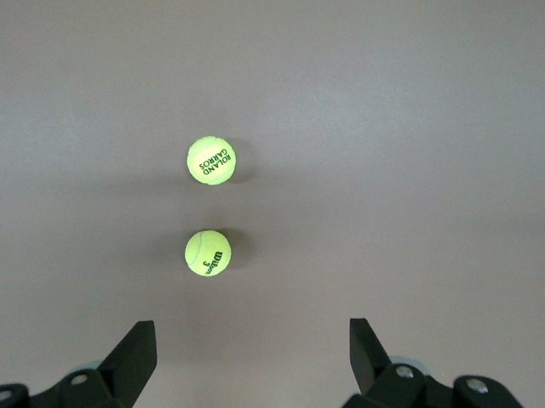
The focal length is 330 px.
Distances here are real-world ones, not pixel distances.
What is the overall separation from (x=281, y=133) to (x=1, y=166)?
438 mm

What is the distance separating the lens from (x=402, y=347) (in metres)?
0.547

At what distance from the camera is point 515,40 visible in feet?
1.525

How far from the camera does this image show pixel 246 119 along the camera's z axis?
0.490 m

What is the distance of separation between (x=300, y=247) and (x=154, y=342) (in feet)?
1.253

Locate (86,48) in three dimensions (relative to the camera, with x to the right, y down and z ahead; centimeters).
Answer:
(-27.5, -23.0, 47.7)

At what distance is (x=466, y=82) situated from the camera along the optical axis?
475mm

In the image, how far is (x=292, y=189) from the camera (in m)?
0.507

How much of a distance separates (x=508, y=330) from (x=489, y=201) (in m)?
0.222

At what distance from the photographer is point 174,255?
528 mm

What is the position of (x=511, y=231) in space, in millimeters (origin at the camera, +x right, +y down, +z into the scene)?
(371, 41, 511)

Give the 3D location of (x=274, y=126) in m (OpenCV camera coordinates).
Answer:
(0.000, -0.118, 0.491)

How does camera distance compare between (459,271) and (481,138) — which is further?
(459,271)

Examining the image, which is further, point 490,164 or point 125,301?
point 125,301

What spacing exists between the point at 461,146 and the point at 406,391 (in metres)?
0.485

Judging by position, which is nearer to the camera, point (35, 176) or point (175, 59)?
point (175, 59)

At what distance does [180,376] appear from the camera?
56.4 cm

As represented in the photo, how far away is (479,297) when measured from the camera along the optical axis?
530 mm

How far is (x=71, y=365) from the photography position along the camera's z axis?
1.847 feet

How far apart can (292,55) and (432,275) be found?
0.404 metres

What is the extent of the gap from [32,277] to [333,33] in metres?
0.609

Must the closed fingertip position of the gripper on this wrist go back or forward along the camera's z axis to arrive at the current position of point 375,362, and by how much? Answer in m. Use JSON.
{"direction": "back", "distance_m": 0.049}

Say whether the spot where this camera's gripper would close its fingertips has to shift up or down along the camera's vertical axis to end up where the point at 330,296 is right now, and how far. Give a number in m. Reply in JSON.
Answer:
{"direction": "down", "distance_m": 0.088}

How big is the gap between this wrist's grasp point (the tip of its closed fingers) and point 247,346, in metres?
0.429

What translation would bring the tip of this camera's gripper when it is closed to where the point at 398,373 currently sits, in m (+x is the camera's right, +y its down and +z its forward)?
(0.050, -0.006, -0.060)
